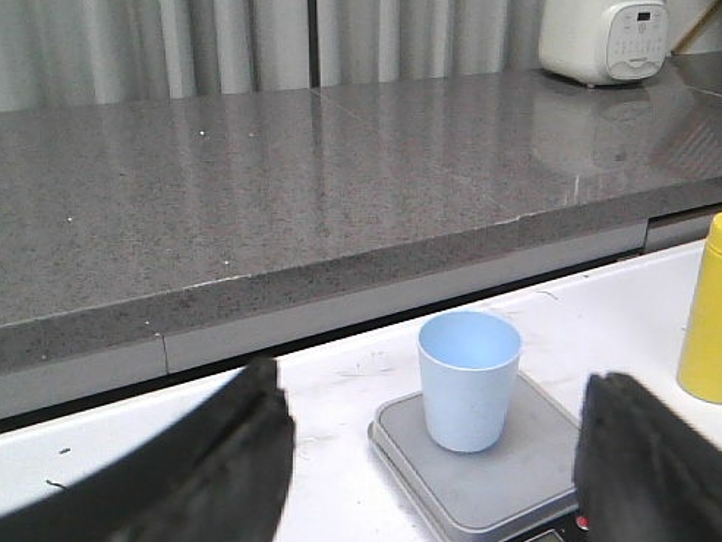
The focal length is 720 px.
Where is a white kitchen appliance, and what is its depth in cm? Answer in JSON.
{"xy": [605, 22], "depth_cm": 127.1}
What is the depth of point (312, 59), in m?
1.267
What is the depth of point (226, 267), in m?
0.649
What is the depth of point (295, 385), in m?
0.652
